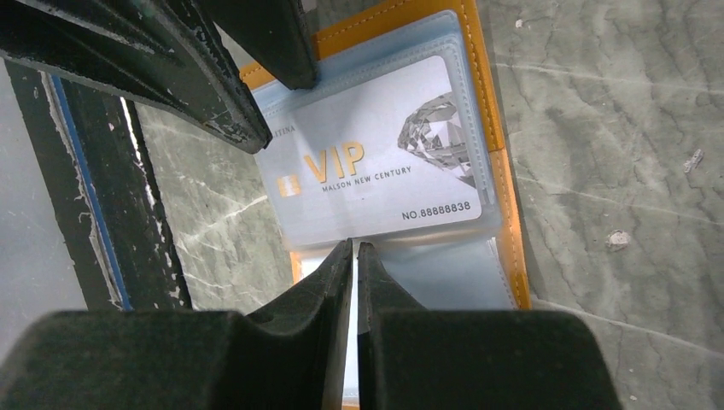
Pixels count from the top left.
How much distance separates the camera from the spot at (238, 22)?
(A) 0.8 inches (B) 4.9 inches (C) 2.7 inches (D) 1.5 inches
B
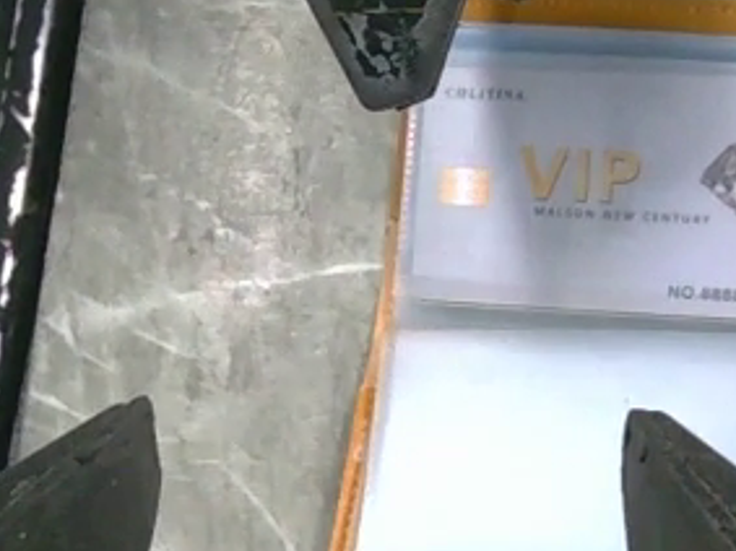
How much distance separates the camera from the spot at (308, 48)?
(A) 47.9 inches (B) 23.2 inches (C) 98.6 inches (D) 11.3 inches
D
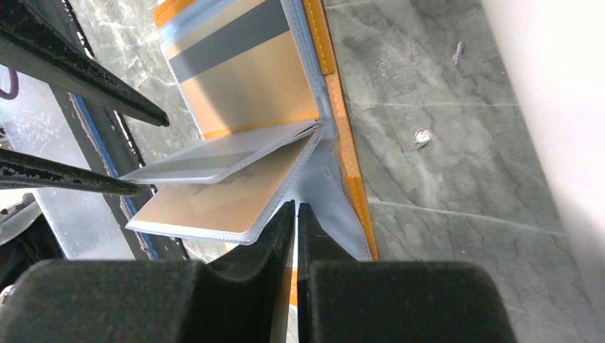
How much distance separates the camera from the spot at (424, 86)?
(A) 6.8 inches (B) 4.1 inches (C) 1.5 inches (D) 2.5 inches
B
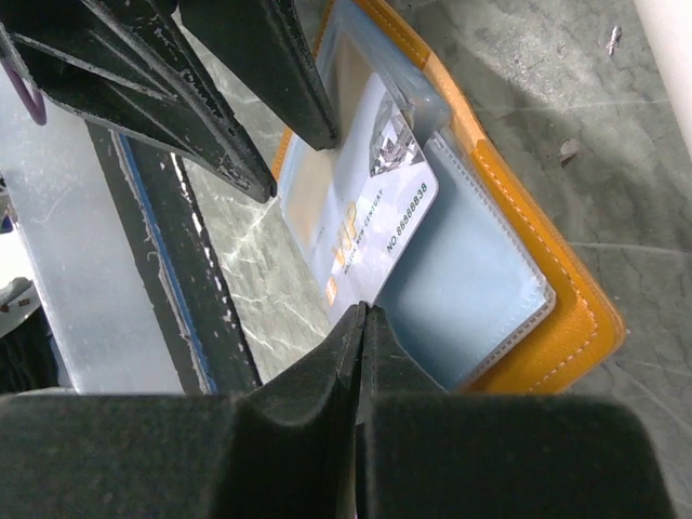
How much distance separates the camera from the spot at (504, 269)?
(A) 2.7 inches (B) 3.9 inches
B
